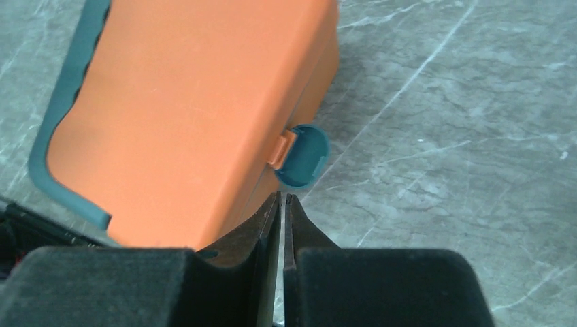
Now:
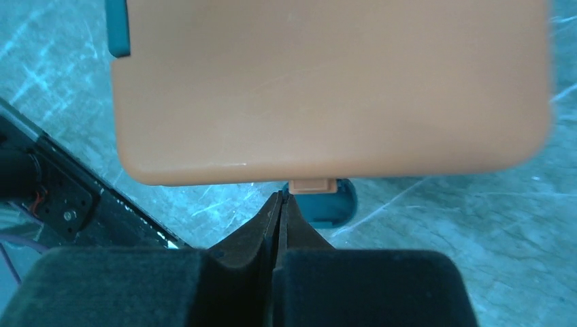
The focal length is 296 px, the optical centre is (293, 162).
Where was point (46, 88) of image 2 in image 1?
[5, 161]
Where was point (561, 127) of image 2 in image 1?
[428, 94]
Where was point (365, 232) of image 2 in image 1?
hidden
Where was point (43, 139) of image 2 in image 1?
[11, 207]
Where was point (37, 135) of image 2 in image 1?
[6, 205]
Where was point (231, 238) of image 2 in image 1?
on the gripper
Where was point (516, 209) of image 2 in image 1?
[412, 169]
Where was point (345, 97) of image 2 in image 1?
[195, 120]
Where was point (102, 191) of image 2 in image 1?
[73, 239]
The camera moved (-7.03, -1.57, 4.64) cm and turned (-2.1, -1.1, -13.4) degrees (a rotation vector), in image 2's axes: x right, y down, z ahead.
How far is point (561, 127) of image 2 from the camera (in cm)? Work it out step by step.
In image 1: (428, 94)
Lens distortion: small
Without the rotation = (428, 94) rotated by (2.1, 1.1, 13.4) degrees = (449, 116)
Parallax in x = 449 − 561 = -112 px
Pixels from centre = 449 − 293 = 156 px
Depth = (focal length × move right − pixels from centre × move ahead) / parallax = (296 × (-7.03) − 156 × 4.64) / (-112) = (-2080.88 − 723.84) / (-112) = -2804.72 / (-112) = 25.0 cm
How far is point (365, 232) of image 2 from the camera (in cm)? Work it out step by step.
In image 1: hidden, so can't triangulate
Depth ≈ 28.6 cm
